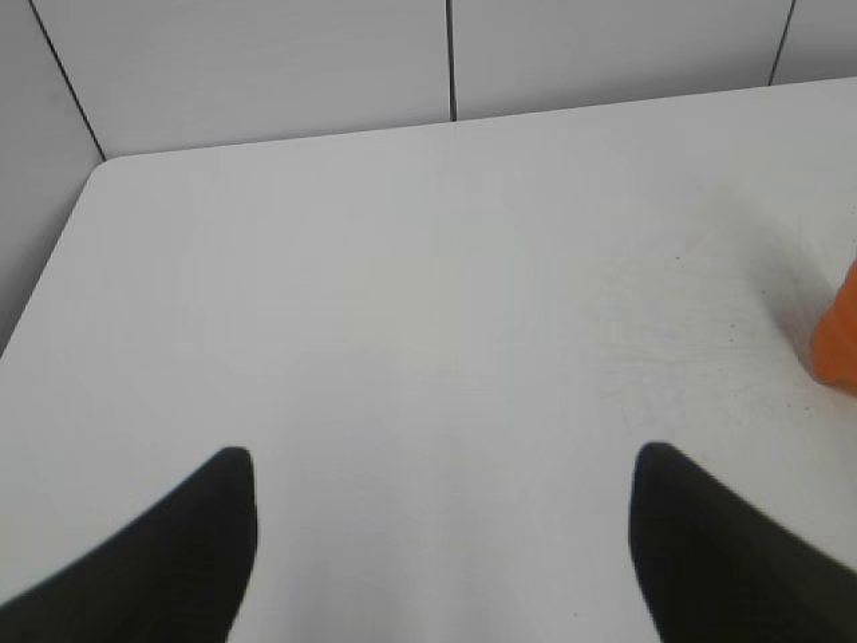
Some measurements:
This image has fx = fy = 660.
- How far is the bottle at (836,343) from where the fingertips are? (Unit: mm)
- 424 millimetres
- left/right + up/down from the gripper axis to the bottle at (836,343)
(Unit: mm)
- 269 millimetres to the right, 112 millimetres down
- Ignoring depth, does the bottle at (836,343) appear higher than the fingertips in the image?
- yes
